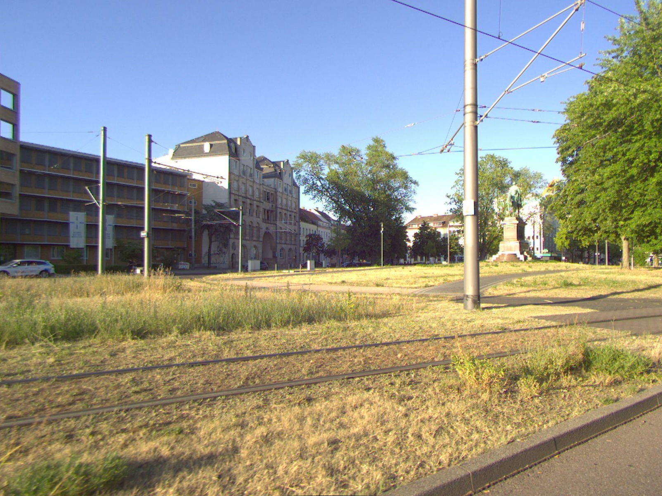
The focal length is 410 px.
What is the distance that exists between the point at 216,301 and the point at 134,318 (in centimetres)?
212

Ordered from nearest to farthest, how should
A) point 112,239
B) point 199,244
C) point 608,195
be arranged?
point 608,195 < point 112,239 < point 199,244

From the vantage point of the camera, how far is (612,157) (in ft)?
90.9

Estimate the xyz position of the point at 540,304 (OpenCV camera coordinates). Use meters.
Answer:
(6.43, 1.67, 12.43)

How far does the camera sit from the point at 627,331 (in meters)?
7.77

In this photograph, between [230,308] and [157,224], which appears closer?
[230,308]

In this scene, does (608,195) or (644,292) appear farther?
(608,195)

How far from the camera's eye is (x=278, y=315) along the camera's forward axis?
8989mm

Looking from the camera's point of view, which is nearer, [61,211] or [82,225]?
[82,225]

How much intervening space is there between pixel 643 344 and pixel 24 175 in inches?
2641

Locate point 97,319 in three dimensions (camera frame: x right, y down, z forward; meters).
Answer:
(-4.39, 1.29, 7.68)

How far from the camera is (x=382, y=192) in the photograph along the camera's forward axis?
66.4 metres

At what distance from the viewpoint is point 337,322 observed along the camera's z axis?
28.7 feet

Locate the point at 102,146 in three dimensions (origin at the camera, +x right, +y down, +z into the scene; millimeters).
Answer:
(-17253, -7382, 31009)

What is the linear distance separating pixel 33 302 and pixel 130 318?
5.83ft

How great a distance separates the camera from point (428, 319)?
9.41 m

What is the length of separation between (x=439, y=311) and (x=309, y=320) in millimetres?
3717

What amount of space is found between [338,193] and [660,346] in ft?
205

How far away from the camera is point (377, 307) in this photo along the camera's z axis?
11307 mm

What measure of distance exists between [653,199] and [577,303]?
14322 millimetres

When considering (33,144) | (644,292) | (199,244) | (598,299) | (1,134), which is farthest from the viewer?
(199,244)

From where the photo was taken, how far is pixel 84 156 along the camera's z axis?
198 feet

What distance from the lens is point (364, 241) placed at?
68.8 meters
